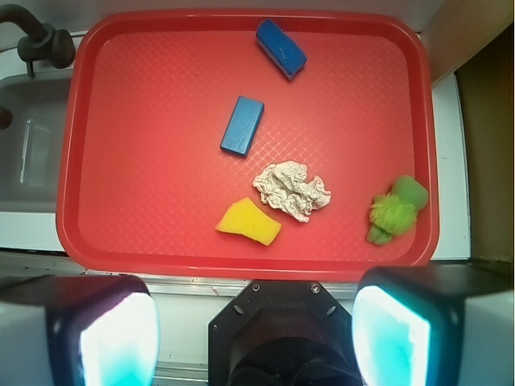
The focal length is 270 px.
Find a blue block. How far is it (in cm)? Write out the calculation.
Position in the image: (242, 124)
Edges: (232, 153), (252, 99)
Size in pixels = √((252 - 232)² + (153 - 99)²) = 58 px
True size ≈ 6.3 cm
Distance = focal length · true size / size in pixels = 270 · 6.3 / 58 = 29.3 cm
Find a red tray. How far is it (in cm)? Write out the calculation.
Position in the image: (162, 202)
Edges: (64, 139), (435, 149)
Size in pixels = √((435 - 64)² + (149 - 139)²) = 371 px
True size ≈ 40.7 cm
Distance = focal length · true size / size in pixels = 270 · 40.7 / 371 = 29.6 cm
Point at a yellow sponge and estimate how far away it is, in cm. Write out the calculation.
Position in the image: (249, 223)
Edges: (228, 210), (269, 244)
Size in pixels = √((269 - 228)² + (244 - 210)²) = 53 px
True size ≈ 5.2 cm
Distance = focal length · true size / size in pixels = 270 · 5.2 / 53 = 26.5 cm
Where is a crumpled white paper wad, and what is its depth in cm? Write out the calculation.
Position in the image: (292, 188)
Edges: (273, 208), (307, 175)
Size in pixels = √((307 - 273)² + (208 - 175)²) = 47 px
True size ≈ 4.6 cm
Distance = focal length · true size / size in pixels = 270 · 4.6 / 47 = 26.4 cm
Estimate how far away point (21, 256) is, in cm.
29.1
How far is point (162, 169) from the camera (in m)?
0.293
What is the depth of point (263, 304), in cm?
26.1
